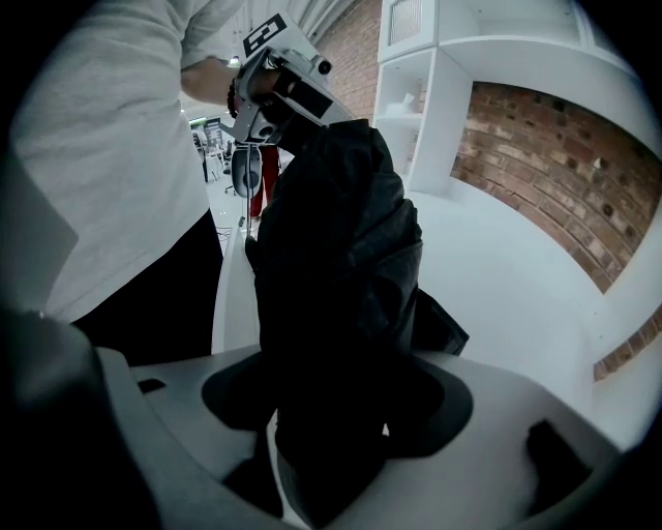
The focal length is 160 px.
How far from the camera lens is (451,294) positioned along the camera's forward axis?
170mm

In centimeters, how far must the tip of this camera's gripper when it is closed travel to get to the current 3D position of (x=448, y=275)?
19.5

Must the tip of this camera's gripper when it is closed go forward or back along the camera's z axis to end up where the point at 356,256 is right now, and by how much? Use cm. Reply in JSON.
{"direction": "back", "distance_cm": 3.8}

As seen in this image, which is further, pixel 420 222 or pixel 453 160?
pixel 453 160

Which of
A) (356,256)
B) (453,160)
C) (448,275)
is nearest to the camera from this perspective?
(356,256)

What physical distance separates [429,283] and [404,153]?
2.677 feet

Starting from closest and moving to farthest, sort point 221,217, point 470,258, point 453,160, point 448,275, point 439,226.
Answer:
1. point 448,275
2. point 470,258
3. point 439,226
4. point 453,160
5. point 221,217

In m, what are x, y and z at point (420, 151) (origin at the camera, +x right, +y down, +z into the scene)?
(0.285, -0.380, 0.412)

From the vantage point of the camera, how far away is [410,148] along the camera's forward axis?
25.98 inches

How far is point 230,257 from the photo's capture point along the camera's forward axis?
0.19 meters

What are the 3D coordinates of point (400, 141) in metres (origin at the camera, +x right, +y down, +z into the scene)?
(0.329, -0.621, 0.621)

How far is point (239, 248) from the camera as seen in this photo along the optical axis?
0.23 metres

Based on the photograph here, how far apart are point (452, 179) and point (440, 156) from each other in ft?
0.43

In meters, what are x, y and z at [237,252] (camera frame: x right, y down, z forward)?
(-0.153, -0.022, 0.221)

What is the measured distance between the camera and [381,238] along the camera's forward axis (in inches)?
2.90

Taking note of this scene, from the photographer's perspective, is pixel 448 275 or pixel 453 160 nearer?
pixel 448 275

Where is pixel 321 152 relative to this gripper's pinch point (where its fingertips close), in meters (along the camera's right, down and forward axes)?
(-0.001, -0.116, -0.031)

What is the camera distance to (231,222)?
1.75 metres

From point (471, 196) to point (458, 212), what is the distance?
17.5 cm

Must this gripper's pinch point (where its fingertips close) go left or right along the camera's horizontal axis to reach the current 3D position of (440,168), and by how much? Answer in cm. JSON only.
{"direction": "right", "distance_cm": 41.1}

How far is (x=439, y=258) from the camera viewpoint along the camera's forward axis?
223 mm

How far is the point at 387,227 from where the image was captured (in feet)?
0.24

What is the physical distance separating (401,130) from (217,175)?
14.009ft

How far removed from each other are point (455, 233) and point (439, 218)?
0.07 meters

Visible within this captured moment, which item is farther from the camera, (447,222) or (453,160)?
(453,160)

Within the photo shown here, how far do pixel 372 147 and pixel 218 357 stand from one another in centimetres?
14.4

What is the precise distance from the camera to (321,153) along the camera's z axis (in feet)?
0.25
